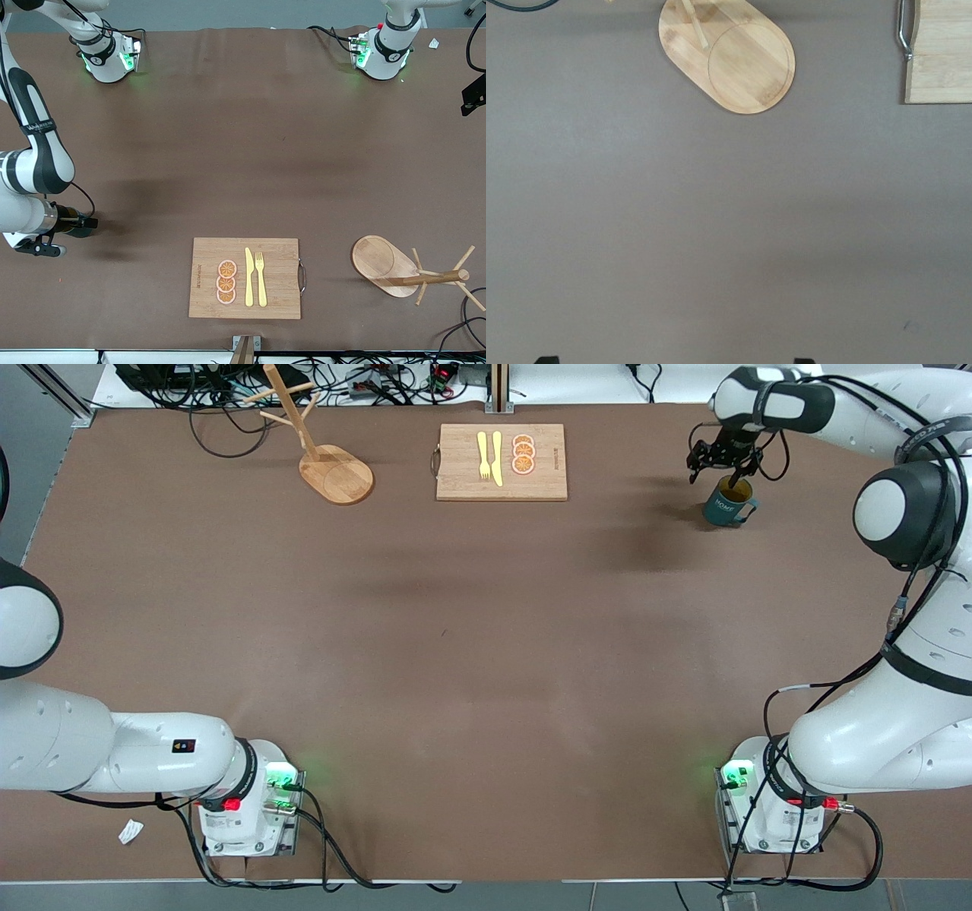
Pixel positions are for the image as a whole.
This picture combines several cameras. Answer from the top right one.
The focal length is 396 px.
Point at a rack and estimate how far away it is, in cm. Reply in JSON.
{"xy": [750, 53], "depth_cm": 58.0}
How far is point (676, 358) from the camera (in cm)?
68.3
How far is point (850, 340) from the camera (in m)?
0.669
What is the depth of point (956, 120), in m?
0.600
